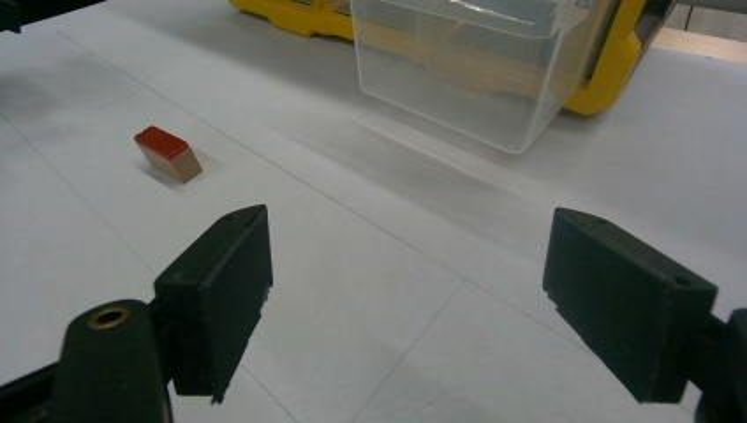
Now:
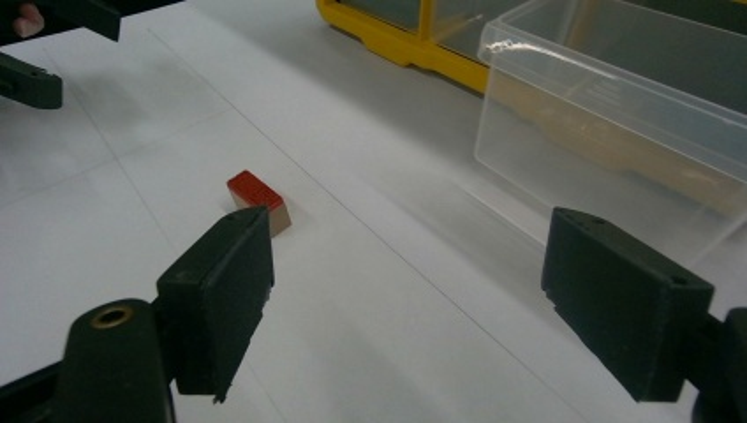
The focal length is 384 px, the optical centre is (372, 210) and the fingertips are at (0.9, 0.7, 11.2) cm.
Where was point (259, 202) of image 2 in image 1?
[165, 148]
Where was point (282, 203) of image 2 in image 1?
[189, 150]
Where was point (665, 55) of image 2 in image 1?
out of view
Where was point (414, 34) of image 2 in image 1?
[311, 4]
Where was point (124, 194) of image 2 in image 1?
[38, 170]
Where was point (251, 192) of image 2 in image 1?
[156, 142]
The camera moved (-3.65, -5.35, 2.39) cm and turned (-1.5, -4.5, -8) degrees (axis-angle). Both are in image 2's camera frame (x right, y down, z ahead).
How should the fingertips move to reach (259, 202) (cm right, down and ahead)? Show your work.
Same point in image 1: (165, 148)
Lens distortion: small
Corrected for the turn = (165, 148) rotated by (1.5, 4.5, 8) degrees = (212, 115)
Disparity in y = 115 - 202 = -87 px
Pixels from centre = 115 - 210 = -95 px
Depth = (focal length · move down - pixels from centre · move ahead) / disparity = (384 · (-5.35) - (-95) · 2.39) / (-87) = (-2054.4 - (-227.05)) / (-87) = -1827.35 / (-87) = 21.0 cm
Right of the camera = (x - centre x) · depth / focal length = (259 - 372) · 21.0 / 384 = -6.2 cm
Down from the camera = (y - centre y) · depth / focal length = (202 - 210) · 21.0 / 384 = -0.4 cm
Offset = (right, down, depth) - fingertips = (-6.2, -0.4, 21.0) - (0.9, 0.7, 11.2) = (-7.1, -1.1, 9.8) cm
Would closing now pinch that exact spot? no
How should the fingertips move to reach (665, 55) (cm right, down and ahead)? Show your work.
Same point in image 1: out of view, so can't triangulate
Estimated depth ≈ 18.1 cm
Right of the camera = (x - centre x) · depth / focal length = (665 - 372) · 18.1 / 384 = 13.8 cm
Down from the camera = (y - centre y) · depth / focal length = (55 - 210) · 18.1 / 384 = -7.3 cm
Offset = (right, down, depth) - fingertips = (13.8, -7.3, 18.1) - (0.9, 0.7, 11.2) = (12.9, -8.0, 6.9) cm
Would closing now pinch that exact spot? no
